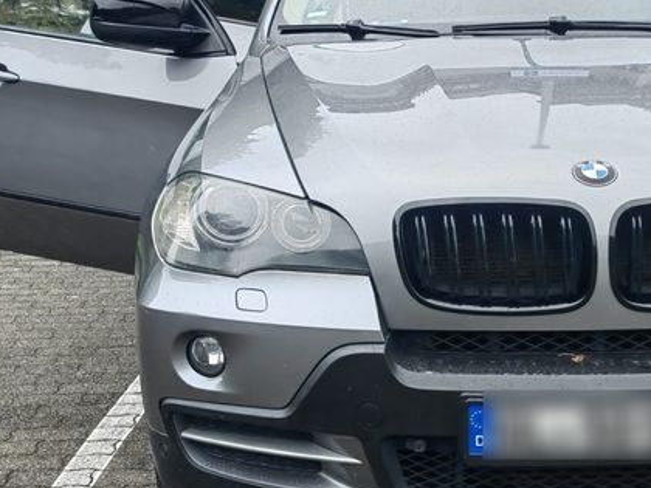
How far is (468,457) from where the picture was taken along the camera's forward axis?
2.55 m

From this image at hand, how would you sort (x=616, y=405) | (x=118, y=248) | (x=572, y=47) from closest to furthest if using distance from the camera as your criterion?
(x=616, y=405) < (x=572, y=47) < (x=118, y=248)

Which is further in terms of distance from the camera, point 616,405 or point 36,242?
point 36,242

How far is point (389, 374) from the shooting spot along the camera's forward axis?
255 cm

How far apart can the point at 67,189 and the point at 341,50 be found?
111 cm

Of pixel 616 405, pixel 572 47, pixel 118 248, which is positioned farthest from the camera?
pixel 118 248

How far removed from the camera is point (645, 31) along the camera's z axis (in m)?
3.62

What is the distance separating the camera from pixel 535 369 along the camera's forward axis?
8.35 feet

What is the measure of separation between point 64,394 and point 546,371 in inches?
104

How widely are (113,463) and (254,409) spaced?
1448 millimetres

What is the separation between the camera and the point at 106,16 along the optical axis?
395cm

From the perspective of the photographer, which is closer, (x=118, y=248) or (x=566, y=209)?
(x=566, y=209)

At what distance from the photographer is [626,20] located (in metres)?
3.72

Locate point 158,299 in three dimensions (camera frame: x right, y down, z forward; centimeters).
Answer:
(-35, 12, 277)

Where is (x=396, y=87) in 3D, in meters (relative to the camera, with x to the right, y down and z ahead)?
(0.18, -0.40, 3.15)

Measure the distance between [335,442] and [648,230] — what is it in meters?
0.79

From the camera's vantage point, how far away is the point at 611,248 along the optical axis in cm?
254

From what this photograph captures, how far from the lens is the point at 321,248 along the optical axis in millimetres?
2671

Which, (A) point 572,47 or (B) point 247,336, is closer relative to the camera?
(B) point 247,336

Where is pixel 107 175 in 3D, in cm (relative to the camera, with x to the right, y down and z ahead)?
(-69, -22, 412)

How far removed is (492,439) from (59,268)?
4.78 meters

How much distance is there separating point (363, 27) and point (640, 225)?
146cm

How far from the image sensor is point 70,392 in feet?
15.7
